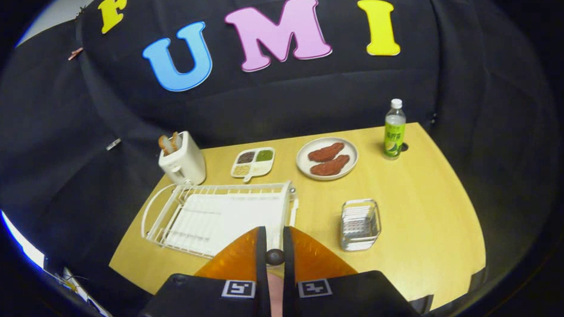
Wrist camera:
Q: Range to the orange plate @ 317,262, in millimetres? Leave out the unit.
A: 92
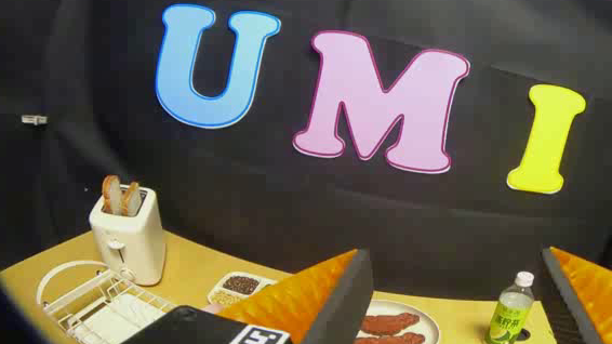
Q: Range to point 190,281, in millimetres? Leave out the unit.
A: 719
